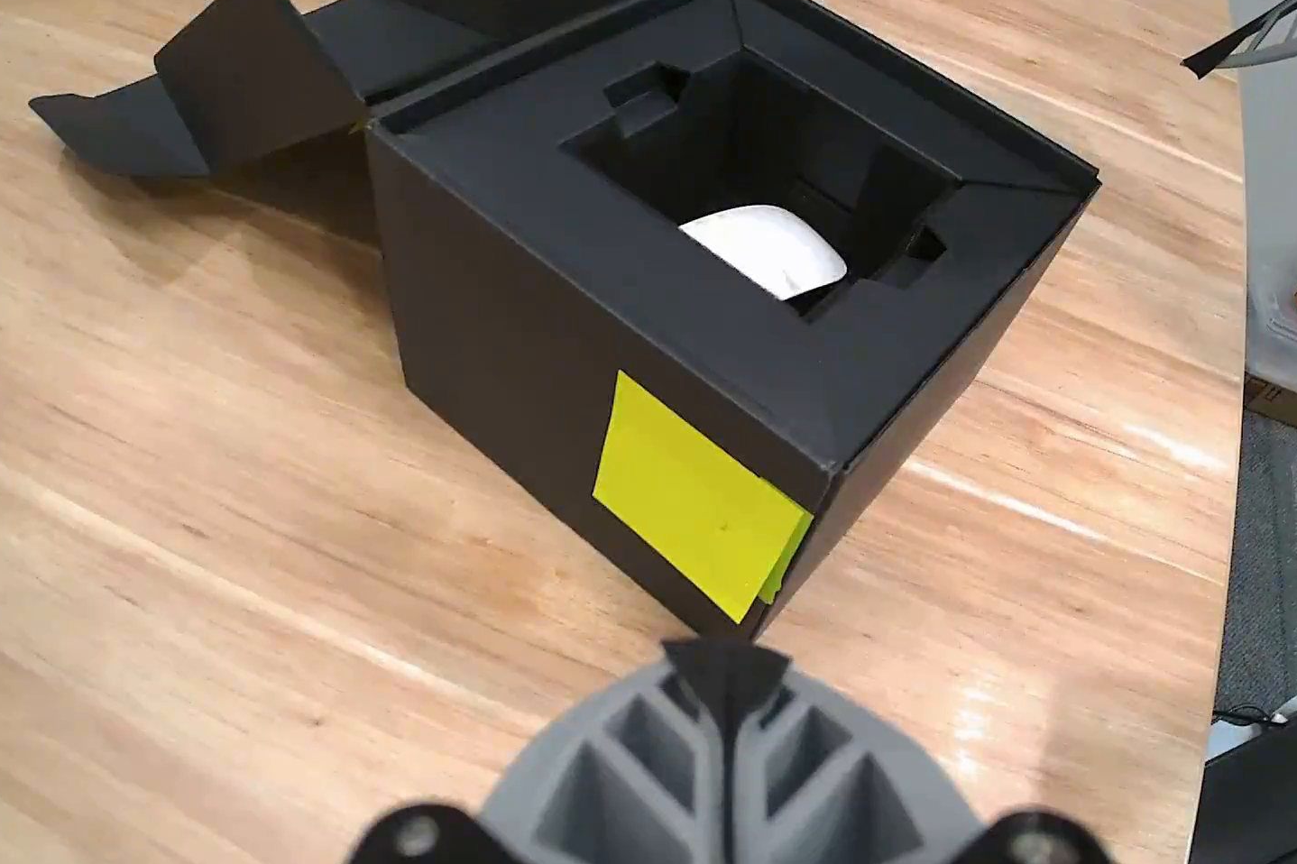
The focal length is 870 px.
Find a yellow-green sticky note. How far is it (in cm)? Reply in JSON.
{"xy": [709, 517], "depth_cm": 31.5}
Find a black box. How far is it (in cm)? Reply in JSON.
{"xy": [621, 367], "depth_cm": 29.6}
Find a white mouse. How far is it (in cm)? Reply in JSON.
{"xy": [758, 237], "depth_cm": 39.6}
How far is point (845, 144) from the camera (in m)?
0.393
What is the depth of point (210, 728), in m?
0.315
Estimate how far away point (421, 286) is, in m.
0.350
